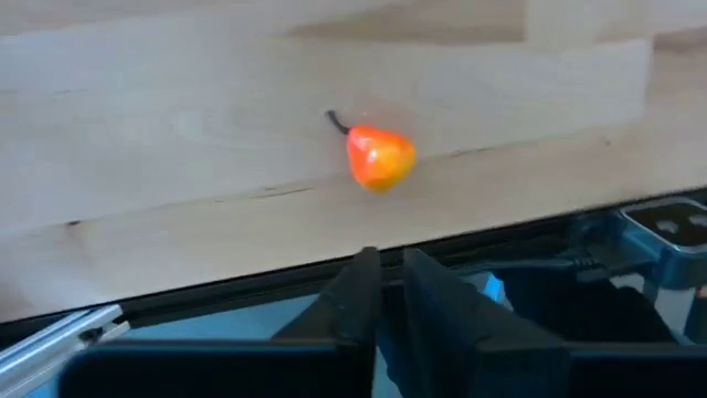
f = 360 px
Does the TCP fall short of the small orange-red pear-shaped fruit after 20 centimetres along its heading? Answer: no
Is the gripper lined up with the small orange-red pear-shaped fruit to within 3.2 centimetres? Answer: yes
